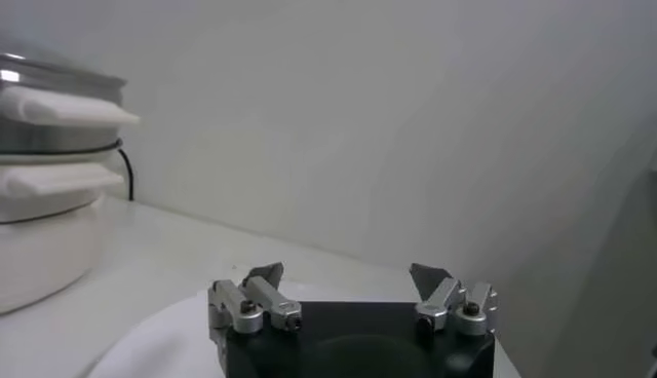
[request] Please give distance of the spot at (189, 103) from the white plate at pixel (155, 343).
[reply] Around 443 mm.
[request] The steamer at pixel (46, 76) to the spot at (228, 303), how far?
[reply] My estimate is 243 mm.
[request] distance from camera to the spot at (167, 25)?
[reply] Depth: 576 mm.
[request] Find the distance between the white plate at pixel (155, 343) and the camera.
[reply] I'd estimate 272 mm.
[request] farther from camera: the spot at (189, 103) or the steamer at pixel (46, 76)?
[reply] The spot at (189, 103) is further.
